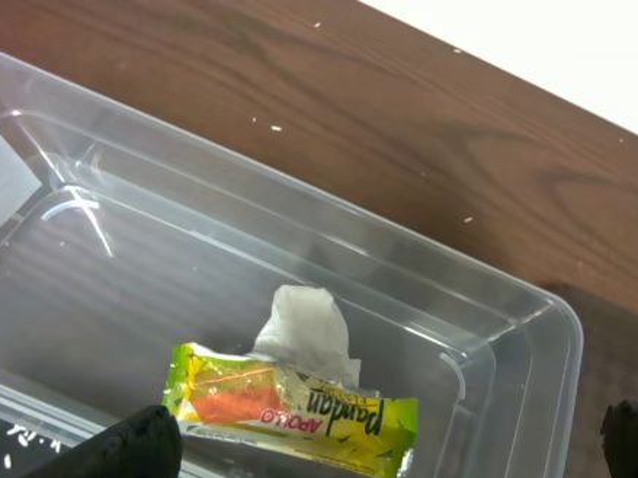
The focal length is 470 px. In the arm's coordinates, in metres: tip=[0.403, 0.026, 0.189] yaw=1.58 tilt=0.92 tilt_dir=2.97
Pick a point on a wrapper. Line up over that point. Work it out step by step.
Wrapper: pixel (237, 398)
Spot straight below the gripper: (303, 466)
Offset right in the image: about -0.040 m
Offset up in the image: about 0.030 m
Image right, in the arm's axes = (cos(yaw), sin(yaw)) = (cos(1.58), sin(1.58)) = (-0.009, 1.000)
Image up, in the arm's axes = (-sin(yaw), cos(yaw)) = (-1.000, -0.009)
Move = offset right * image right + offset up * image up = -0.040 * (-0.009, 1.000) + 0.030 * (-1.000, -0.009) = (-0.030, -0.040) m
Target = tip + move = (0.403, 0.026) + (-0.030, -0.040) = (0.373, -0.014) m
Length of the move = sqrt((-0.030)^2 + (-0.040)^2) = 0.050 m
Lined up to begin with (within 0.02 m)? 0.050 >= 0.02, so no
